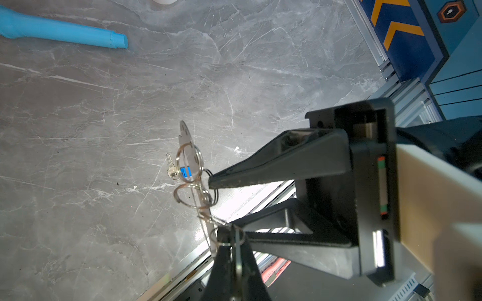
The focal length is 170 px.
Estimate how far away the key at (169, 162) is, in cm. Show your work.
Physical span ≈ 6.0 cm
Edge pixels: (167, 153), (174, 179)
Span in the image = √((174 − 167)² + (179 − 153)²) = 27 px
Depth = focal length × physical span ÷ span in the image = 170 × 6.0 ÷ 27 = 37.8 cm
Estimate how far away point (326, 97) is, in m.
0.463
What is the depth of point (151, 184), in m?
0.390
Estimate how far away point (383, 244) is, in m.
0.097
